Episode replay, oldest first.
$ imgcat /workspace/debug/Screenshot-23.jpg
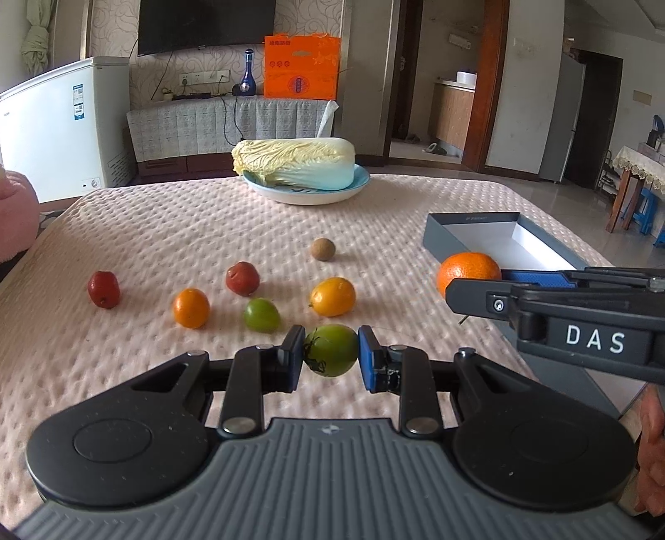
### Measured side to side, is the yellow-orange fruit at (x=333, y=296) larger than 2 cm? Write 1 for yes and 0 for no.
1

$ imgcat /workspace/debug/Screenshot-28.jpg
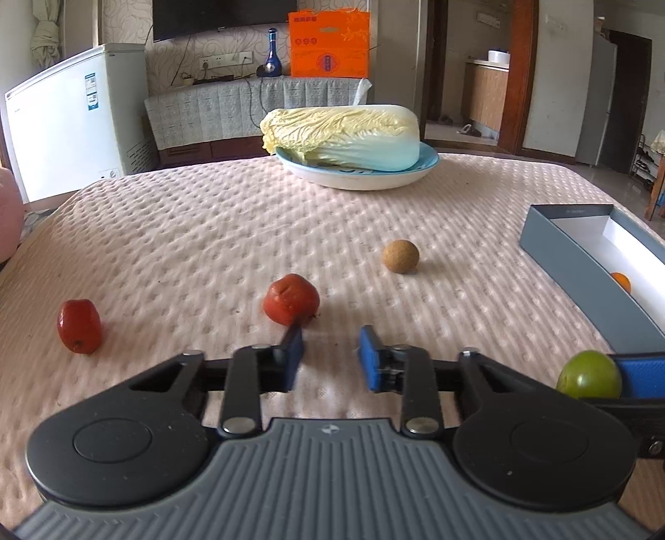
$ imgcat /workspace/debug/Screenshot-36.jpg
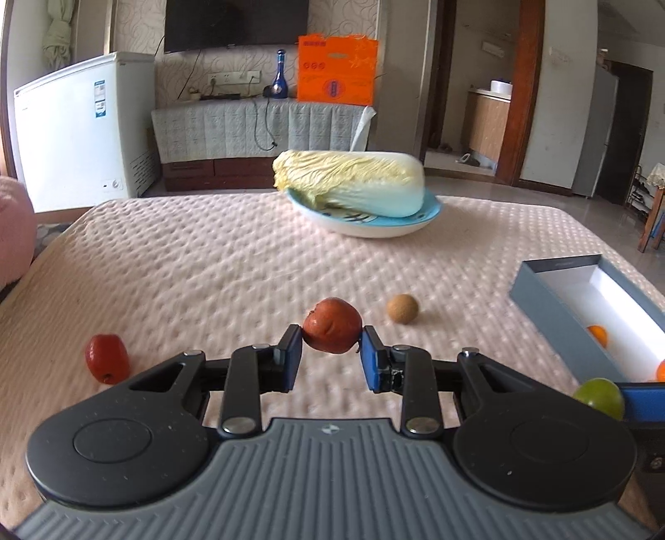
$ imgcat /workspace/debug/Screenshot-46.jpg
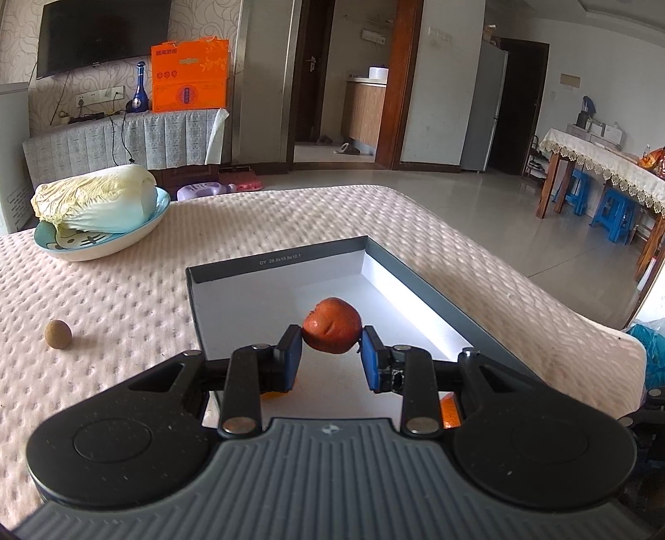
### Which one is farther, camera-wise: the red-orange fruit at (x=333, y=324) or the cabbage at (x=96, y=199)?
cabbage

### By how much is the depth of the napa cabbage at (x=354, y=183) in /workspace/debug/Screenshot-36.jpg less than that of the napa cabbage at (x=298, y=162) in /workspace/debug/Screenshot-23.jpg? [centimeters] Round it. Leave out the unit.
8

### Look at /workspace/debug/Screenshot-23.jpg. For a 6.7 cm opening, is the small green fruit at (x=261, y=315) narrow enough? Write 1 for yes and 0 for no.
1

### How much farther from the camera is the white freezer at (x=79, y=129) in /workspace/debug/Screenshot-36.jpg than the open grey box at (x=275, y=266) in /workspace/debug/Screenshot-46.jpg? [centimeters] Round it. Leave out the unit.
85

